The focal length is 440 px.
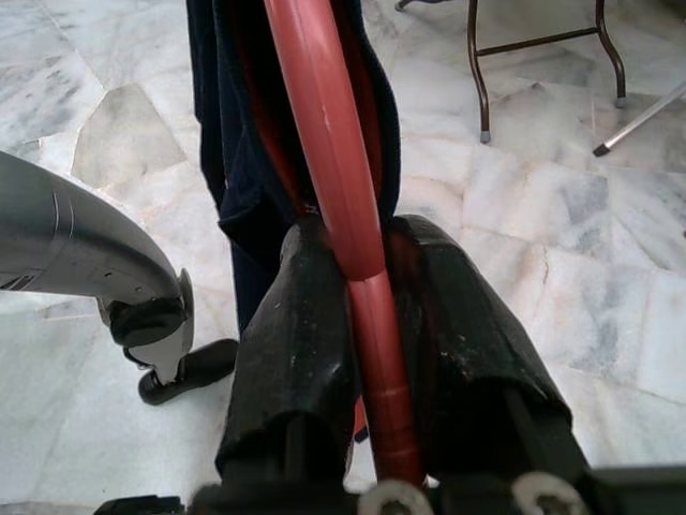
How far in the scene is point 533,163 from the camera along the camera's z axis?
1140 millimetres

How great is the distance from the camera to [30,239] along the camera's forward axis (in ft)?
1.023

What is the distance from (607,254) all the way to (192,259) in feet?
3.100

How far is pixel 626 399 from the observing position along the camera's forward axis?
849 millimetres

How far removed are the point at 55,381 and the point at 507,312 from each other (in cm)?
96.3

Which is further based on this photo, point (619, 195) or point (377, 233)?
point (619, 195)

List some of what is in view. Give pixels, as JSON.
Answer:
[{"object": "red hanger", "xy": [323, 161]}]

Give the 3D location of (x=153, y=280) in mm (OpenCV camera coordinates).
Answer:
(-199, 26, 455)

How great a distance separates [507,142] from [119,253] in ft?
3.476

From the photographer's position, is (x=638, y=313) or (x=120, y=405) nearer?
(x=120, y=405)

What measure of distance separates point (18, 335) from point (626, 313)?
1251 mm

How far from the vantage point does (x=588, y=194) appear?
3.600 ft

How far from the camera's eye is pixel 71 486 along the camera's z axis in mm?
732

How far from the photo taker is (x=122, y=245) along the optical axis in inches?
15.65

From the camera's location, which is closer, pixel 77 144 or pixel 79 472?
pixel 79 472

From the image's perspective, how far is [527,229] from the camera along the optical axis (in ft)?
3.395

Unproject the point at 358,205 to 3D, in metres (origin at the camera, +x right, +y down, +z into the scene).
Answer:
(0.002, -0.008, 0.071)

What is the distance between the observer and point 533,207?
106.9cm
